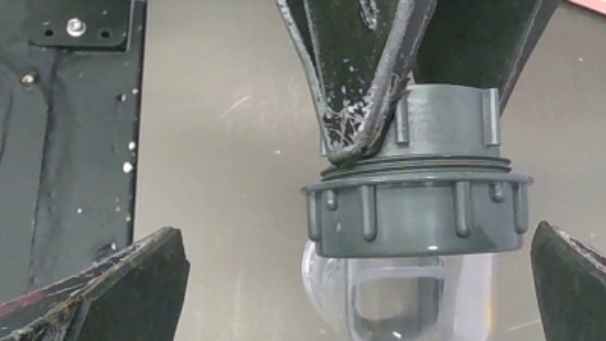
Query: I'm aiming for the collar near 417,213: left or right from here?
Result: I'd say right.
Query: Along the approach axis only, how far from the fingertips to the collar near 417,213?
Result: Approx. 0.006 metres.
